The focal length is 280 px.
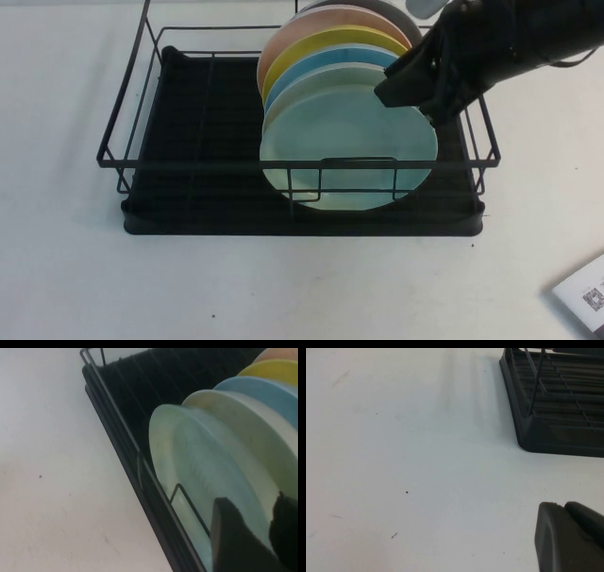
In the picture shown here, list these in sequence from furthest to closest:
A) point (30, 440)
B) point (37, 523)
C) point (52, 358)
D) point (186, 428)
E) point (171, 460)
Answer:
point (52, 358) > point (30, 440) > point (37, 523) > point (171, 460) > point (186, 428)

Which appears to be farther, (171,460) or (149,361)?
(149,361)

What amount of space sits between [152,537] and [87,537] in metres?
0.077

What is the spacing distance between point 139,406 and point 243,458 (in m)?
0.247

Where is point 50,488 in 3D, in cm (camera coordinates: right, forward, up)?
(-12.2, 36.3, -3.2)

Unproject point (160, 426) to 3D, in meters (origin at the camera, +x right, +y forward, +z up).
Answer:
(0.015, 0.263, 0.035)

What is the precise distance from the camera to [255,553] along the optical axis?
0.073m

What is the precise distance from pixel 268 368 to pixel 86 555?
0.264 m

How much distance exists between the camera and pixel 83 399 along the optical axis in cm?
42.8

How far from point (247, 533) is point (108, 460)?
309 millimetres

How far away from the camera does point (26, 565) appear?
31.9cm

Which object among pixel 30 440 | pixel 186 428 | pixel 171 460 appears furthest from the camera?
pixel 30 440

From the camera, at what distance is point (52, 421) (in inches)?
16.11

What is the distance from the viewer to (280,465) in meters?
0.156

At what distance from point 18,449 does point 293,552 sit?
1.211ft

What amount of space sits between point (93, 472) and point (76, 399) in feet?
0.418

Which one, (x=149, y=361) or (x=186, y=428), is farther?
(x=149, y=361)

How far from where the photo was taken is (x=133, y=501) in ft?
1.167

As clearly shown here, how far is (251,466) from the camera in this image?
0.553ft

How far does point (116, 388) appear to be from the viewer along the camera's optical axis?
407 mm

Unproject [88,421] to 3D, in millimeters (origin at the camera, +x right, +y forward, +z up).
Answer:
(-83, 410, 61)

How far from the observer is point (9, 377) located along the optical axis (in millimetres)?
446

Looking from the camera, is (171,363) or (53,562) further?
(171,363)
